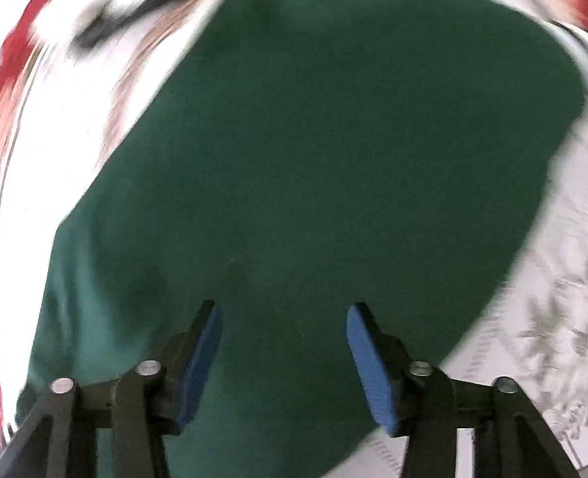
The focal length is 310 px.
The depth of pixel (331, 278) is 193 mm.
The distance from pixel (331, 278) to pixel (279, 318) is 42 mm.
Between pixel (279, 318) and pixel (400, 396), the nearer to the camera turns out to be pixel (400, 396).
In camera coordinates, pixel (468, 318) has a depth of 182 mm.
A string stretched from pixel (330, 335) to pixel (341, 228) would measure 69 mm.
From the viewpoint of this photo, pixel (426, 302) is 183 mm away.
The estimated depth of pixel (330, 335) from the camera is 189 mm.
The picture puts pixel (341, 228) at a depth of 197 mm.
